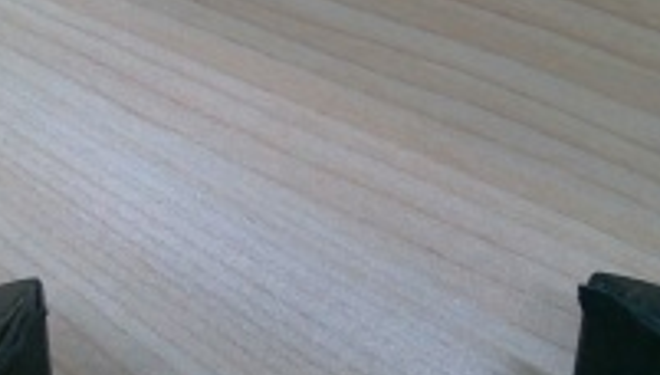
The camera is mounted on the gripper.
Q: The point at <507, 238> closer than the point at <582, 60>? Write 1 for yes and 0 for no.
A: 1
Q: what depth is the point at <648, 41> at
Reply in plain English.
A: The camera sees the point at <648, 41> at a depth of 15.2 cm.
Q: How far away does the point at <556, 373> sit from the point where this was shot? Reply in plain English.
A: Along the camera's viewing axis, the point at <556, 373> is 11.0 cm out.
